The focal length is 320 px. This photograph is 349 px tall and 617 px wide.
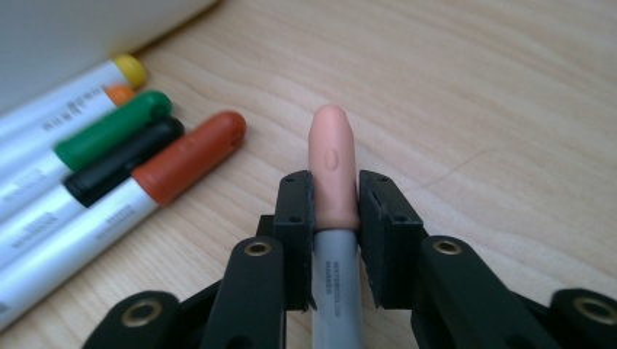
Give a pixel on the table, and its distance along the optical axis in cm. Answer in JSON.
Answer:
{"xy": [510, 87], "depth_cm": 15.0}

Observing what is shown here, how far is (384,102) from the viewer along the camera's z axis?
0.148 m

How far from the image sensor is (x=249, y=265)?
0.202 ft

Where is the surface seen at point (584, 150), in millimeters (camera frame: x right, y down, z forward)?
(117, -10, 133)

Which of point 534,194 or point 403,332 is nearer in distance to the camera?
point 403,332

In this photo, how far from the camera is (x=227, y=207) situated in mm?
127

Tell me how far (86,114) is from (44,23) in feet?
0.121

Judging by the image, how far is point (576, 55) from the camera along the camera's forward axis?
0.158 m

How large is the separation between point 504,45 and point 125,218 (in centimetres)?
19.3

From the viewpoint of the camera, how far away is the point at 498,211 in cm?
12.2

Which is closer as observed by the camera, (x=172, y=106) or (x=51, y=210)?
(x=51, y=210)

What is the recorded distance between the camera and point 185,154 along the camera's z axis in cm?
12.0

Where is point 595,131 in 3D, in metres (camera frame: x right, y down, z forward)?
(0.125, -0.019, 0.137)

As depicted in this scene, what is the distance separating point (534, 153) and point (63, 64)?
0.683 feet

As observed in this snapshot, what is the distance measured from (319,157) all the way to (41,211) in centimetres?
10.0

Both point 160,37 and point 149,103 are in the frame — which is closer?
point 149,103

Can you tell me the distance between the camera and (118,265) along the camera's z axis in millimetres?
117

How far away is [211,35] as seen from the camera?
6.87 inches

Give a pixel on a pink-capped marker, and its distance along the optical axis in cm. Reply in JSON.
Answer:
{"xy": [333, 181], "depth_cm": 9.7}
